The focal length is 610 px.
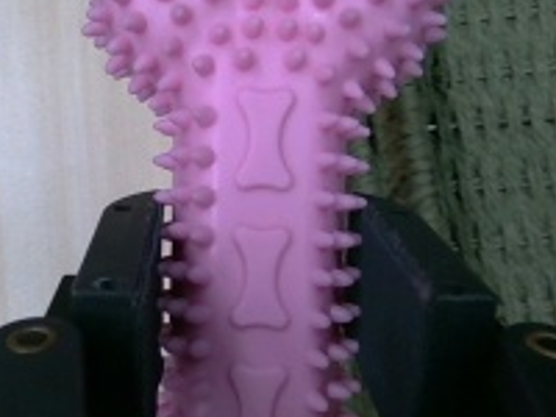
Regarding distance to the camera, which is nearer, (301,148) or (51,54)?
(301,148)

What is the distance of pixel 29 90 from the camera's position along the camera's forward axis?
0.853 ft

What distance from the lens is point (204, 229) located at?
7.8 centimetres

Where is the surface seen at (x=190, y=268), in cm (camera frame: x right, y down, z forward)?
(-1.2, 0.8, 7.9)

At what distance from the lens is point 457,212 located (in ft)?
0.864

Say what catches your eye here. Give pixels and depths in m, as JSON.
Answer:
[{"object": "pink spiky bone-shaped toy", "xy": [259, 154], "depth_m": 0.079}]

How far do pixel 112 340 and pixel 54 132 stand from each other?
214 mm

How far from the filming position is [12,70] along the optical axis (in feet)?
0.854

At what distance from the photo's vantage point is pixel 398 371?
77 millimetres

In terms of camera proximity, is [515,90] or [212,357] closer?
[212,357]

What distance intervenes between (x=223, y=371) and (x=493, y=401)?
0.102 ft

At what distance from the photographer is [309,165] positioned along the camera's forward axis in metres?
0.080

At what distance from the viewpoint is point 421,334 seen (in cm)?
7.1

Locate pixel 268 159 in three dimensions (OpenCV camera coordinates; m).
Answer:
(-0.002, -0.006, 0.079)

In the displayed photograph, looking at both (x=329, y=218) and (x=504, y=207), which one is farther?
(x=504, y=207)

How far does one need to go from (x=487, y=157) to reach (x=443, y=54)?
0.048 meters

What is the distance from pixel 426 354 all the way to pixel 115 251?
3.9cm

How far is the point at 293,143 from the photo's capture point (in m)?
0.080
